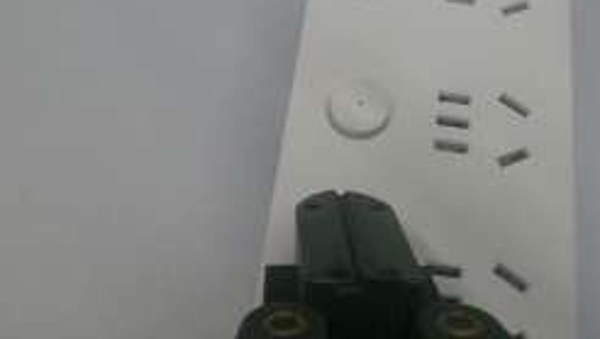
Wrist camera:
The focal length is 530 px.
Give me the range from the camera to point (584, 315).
5.5 inches
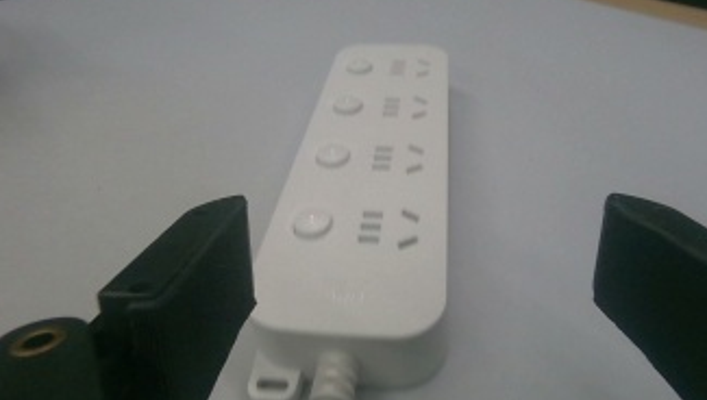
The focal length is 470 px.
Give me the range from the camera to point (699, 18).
14.7 inches
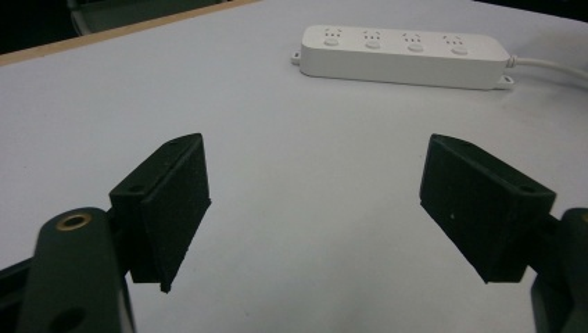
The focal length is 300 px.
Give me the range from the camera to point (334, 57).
12.1 inches
